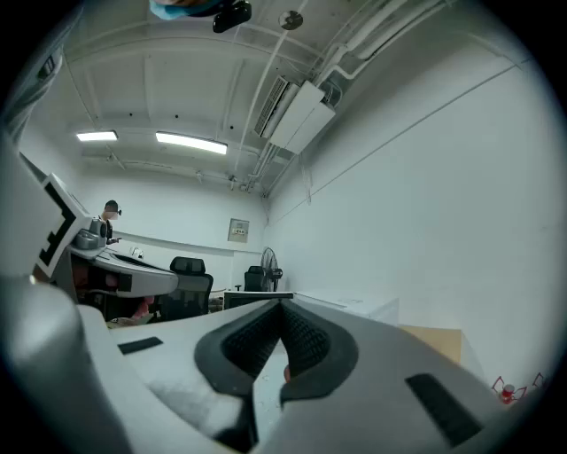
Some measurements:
For the log: distance between the surface at (193, 129) and the surface at (227, 240)? Measure in metres. No need to be exact.
2.3m
Hey, which is nearer the camera, the surface at (260, 223) or the surface at (193, 129)?
the surface at (193, 129)
farther from camera: the surface at (354, 285) or the surface at (221, 321)?
the surface at (354, 285)
Are the camera and the surface at (240, 234) separated by more than 6.3m?
no
Checking: how far is the surface at (358, 120) from my camera right now? Measure in metres. No need to be exact.
1.1m
